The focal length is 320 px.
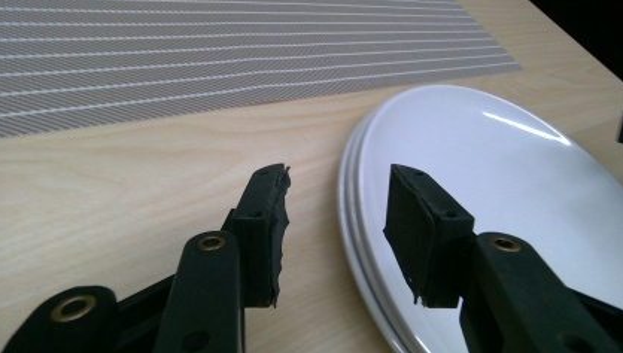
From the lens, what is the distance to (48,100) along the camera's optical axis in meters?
0.154

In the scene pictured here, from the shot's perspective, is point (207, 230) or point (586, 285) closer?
point (207, 230)

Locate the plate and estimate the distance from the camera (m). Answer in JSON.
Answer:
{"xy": [503, 167], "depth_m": 0.229}

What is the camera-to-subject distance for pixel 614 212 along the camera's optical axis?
21.8 cm

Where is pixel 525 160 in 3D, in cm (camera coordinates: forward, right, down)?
(23.3, 15.4, -1.2)

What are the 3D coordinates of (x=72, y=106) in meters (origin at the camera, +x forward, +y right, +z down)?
(0.156, -0.117, -0.034)

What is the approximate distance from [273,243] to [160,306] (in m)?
0.027

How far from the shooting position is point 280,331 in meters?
0.132

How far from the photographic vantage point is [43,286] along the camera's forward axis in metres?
0.116

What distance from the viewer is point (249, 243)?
2.90 inches

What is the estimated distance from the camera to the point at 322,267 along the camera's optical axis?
0.501ft

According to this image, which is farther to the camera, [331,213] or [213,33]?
[213,33]

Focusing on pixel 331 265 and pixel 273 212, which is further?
pixel 331 265

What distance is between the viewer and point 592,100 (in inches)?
13.81

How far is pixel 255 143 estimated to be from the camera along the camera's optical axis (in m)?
0.179

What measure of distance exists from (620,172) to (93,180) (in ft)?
1.303

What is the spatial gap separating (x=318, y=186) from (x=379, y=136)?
0.045m

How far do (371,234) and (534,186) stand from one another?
0.514 feet
